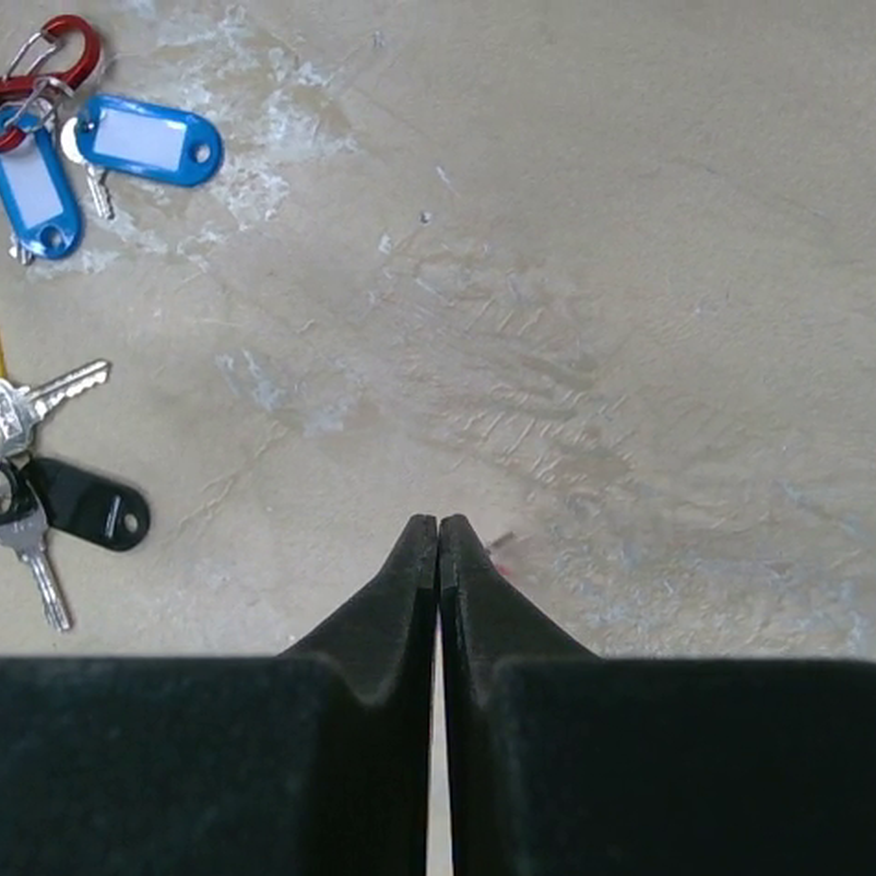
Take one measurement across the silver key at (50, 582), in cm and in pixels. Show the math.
True span ≈ 3.7 cm
Edge pixels: (18, 521), (71, 620)
Span in pixels = sqrt((71 - 18)^2 + (620 - 521)^2) = 112 px
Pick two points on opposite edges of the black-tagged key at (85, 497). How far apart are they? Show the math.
True span ≈ 2.1 cm
Edge pixels: (72, 533), (94, 475)
Span in pixels = sqrt((94 - 72)^2 + (533 - 475)^2) = 62 px
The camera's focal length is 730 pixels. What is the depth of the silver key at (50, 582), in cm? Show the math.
Distance = focal length * true span / span in pixels = 730 * 3.7 / 112 = 24.1 cm
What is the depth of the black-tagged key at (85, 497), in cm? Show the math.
Distance = focal length * true span / span in pixels = 730 * 2.1 / 62 = 24.7 cm
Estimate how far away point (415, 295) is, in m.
0.213
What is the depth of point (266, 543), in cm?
22.6
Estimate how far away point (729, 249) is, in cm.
19.8
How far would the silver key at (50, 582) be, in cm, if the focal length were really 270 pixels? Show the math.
Distance = focal length * true span / span in pixels = 270 * 3.7 / 112 = 8.9 cm
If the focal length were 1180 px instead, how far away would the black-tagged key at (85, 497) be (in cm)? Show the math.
Distance = focal length * true span / span in pixels = 1180 * 2.1 / 62 = 40.0 cm
